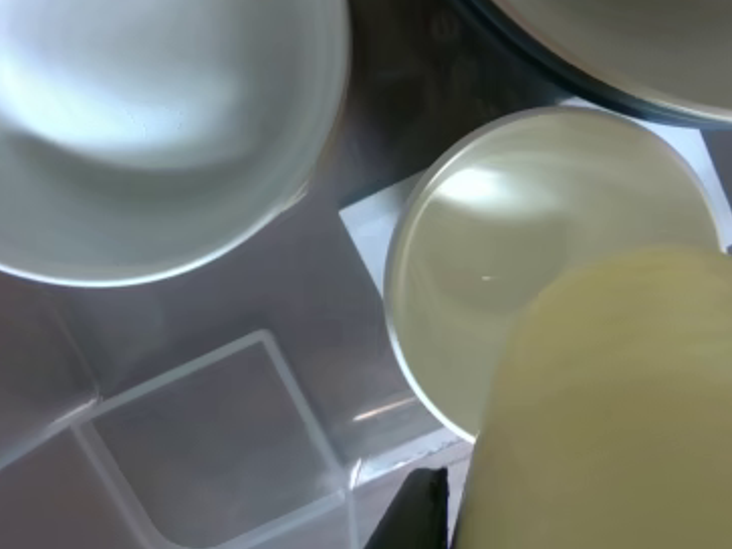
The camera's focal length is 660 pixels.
- farther from viewpoint pixel (73, 3) vs pixel (188, 467): pixel (188, 467)
- estimated depth of pixel (323, 134): 15.6 cm
- d(pixel (299, 537), pixel (238, 436)): 4.6 cm
- pixel (454, 140) depth from viewpoint: 21.9 cm
- distance from camera to pixel (154, 531): 25.2 cm
- depth reading for pixel (238, 436): 24.4 cm
- camera depth of pixel (299, 537): 25.1 cm
